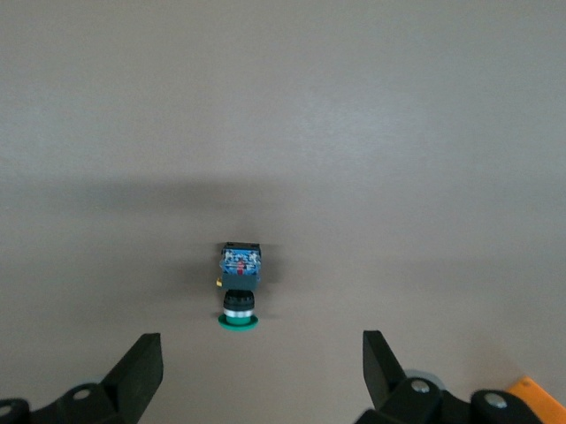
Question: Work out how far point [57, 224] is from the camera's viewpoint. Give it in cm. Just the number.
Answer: 32.4

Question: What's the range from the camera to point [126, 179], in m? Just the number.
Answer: 0.318

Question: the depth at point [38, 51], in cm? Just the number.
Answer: 29.9

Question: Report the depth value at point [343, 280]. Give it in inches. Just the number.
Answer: 13.2

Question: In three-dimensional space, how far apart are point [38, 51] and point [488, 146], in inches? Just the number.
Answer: 16.3

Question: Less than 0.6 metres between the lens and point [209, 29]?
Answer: Yes.

